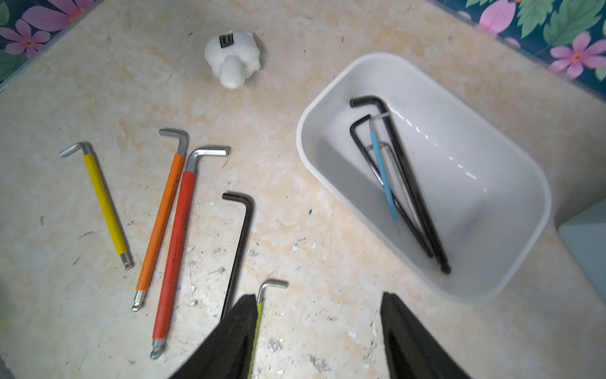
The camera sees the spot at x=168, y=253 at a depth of 26.1 cm.
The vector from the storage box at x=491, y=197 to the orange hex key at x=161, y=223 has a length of 39.9 cm.
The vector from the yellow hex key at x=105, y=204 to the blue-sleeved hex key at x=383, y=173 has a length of 35.3 cm.
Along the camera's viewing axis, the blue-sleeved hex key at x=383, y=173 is 26.2 cm out.
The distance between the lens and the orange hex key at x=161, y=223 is 26.2 cm.
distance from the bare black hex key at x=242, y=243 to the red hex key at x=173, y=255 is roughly 8.0 cm
